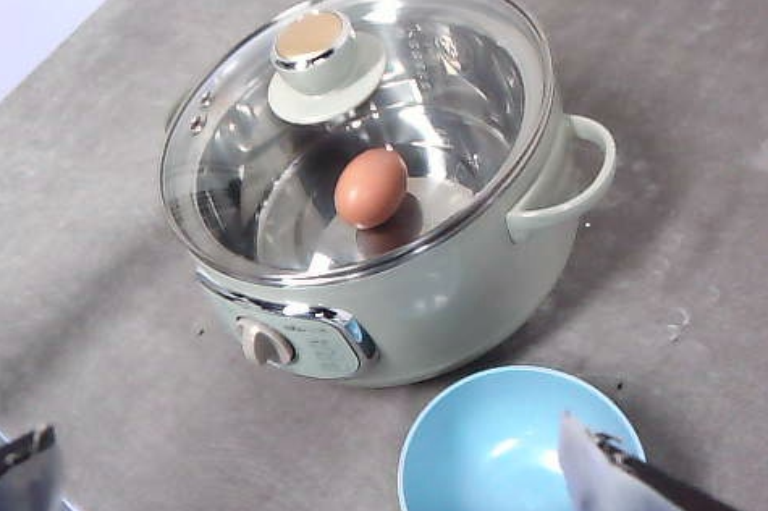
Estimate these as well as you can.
Operator: A scan reads the image's pixels row by row starting from the top. Which does it reach first, the lid or the egg at [371, 190]?
Robot: The lid
Operator: If the gripper's lateral error is its position minus the lid's, with leftward positive in the camera view, is that error negative or positive?
Robot: Positive
